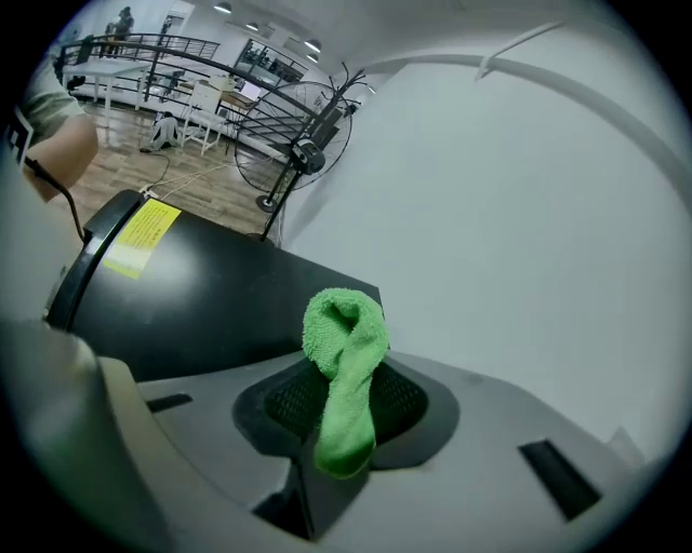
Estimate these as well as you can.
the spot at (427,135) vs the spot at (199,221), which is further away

spot at (427,135)

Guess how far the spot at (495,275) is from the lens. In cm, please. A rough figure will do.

32

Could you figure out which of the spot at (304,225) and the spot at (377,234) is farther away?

spot at (304,225)

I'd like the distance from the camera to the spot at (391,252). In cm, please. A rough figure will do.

58

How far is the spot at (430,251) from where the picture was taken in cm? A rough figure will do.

47

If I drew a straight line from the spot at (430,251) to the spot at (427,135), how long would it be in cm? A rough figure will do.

55

